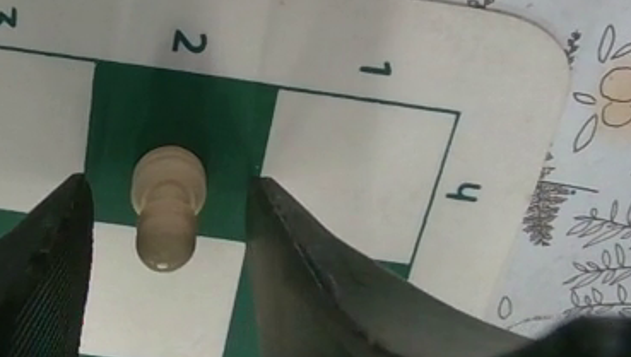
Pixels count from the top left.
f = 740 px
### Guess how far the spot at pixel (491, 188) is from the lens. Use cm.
That's 16.7 cm.

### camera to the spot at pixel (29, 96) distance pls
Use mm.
Estimated at 140 mm.

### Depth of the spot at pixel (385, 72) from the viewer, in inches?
Roughly 5.9 in from the viewpoint.

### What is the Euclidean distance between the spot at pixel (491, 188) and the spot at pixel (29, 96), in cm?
It comes to 9.8 cm.

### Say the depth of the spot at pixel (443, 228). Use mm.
That's 170 mm.

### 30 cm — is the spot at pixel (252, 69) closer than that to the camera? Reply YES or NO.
YES.

